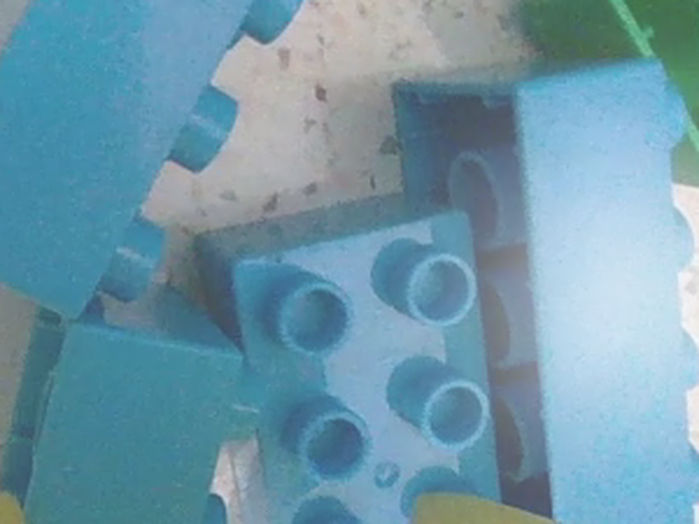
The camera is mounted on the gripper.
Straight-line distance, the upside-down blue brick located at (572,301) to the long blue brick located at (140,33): 0.058 metres.
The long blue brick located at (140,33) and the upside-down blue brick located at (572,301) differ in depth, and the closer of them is the long blue brick.
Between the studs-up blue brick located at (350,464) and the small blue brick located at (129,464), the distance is 0.028 metres.
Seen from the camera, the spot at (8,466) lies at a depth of 0.100 metres.
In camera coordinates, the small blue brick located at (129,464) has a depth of 0.093 metres.
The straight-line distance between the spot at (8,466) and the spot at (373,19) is 0.076 metres.
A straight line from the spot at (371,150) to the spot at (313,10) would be 0.021 metres long.
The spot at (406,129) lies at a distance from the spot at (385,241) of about 0.024 metres.
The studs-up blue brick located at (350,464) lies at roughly 0.109 metres from the camera.
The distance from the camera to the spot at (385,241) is 0.111 metres.
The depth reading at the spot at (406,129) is 0.128 metres.
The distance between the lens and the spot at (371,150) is 0.131 metres.
